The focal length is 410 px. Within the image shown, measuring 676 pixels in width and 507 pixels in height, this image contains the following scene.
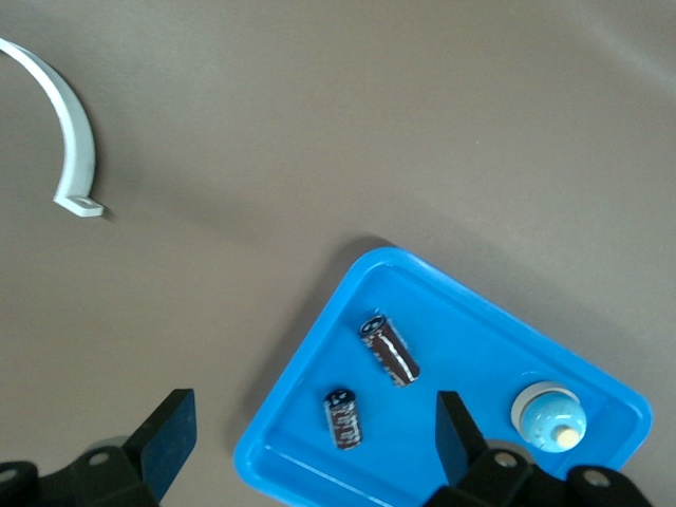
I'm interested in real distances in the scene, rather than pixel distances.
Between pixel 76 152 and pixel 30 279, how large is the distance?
130mm

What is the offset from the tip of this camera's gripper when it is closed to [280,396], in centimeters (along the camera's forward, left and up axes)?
(19.3, 4.3, -5.9)

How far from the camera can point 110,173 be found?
0.34m

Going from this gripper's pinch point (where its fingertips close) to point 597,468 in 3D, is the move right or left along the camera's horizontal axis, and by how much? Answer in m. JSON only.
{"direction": "right", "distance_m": 0.072}

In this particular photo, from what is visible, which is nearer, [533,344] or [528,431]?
[533,344]

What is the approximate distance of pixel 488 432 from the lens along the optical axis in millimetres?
411

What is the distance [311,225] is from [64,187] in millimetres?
195

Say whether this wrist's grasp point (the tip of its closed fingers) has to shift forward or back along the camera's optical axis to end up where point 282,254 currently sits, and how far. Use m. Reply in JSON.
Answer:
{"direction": "forward", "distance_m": 0.197}

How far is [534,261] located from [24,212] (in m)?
0.45

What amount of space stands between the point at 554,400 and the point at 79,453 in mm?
459

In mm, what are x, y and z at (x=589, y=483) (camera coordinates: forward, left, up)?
(93, -57, -52)

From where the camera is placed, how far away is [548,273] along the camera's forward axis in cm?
37.7

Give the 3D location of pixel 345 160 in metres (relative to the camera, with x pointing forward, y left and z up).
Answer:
(0.345, -0.004, 0.083)

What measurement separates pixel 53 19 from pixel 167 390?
0.32 metres

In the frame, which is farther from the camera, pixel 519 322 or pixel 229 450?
pixel 229 450

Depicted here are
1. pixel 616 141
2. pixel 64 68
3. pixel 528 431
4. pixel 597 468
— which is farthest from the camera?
pixel 528 431

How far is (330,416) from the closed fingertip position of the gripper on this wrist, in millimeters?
222

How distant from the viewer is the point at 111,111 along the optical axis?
32.8 centimetres

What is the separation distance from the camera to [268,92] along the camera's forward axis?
330 millimetres

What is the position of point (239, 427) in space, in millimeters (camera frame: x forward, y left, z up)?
(399, 100, -165)

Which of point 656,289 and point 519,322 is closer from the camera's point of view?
point 519,322

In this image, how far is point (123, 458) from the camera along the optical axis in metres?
0.11

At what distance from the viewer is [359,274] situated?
1.098 feet

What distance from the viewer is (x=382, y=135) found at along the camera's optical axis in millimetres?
342

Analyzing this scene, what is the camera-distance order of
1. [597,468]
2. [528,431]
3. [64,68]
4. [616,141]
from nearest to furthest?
[597,468] → [64,68] → [616,141] → [528,431]

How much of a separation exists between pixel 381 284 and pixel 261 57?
21.4cm

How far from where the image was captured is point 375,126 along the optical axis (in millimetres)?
340
